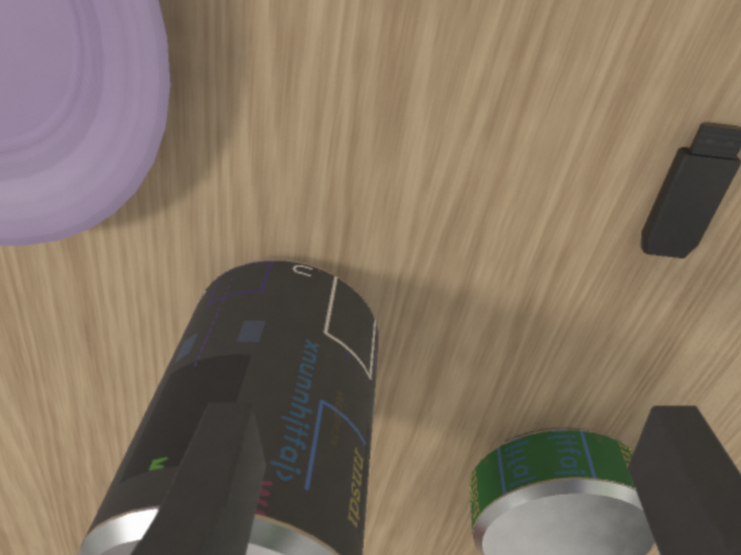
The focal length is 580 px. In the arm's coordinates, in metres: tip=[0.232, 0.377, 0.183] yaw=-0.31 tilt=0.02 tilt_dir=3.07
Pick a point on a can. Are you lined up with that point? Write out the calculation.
Can: pixel (307, 431)
Spot straight below the gripper: (435, 201)
Offset right in the image: about -0.036 m
Offset up in the image: about -0.028 m
Image right, in the arm's axes = (cos(yaw), sin(yaw)) = (cos(-0.31), sin(-0.31)) = (0.952, -0.305)
Image up, in the arm's axes = (-sin(yaw), cos(yaw)) = (0.305, 0.952)
Move = offset right * image right + offset up * image up = -0.036 * (0.952, -0.305) + (-0.028) * (0.305, 0.952) = (-0.043, -0.016) m
Target = tip + move = (0.232, 0.377) + (-0.043, -0.016) = (0.189, 0.361) m
Distance to move = sqrt((-0.043)^2 + (-0.016)^2) = 0.046 m
Lined up (within 0.02 m)? 0.046 >= 0.02, so no
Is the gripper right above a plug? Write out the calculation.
Plug: pixel (693, 190)
Spot straight below the gripper: (435, 201)
Offset right in the image: about 0.081 m
Offset up in the image: about 0.009 m
Image right, in the arm's axes = (cos(yaw), sin(yaw)) = (cos(-0.31), sin(-0.31)) = (0.952, -0.305)
Image up, in the arm's axes = (-sin(yaw), cos(yaw)) = (0.305, 0.952)
Move = offset right * image right + offset up * image up = 0.081 * (0.952, -0.305) + 0.009 * (0.305, 0.952) = (0.080, -0.016) m
Target = tip + move = (0.232, 0.377) + (0.080, -0.016) = (0.312, 0.361) m
Distance to move = sqrt(0.080^2 + (-0.016)^2) = 0.082 m
Lined up (within 0.02 m)? 0.082 >= 0.02, so no
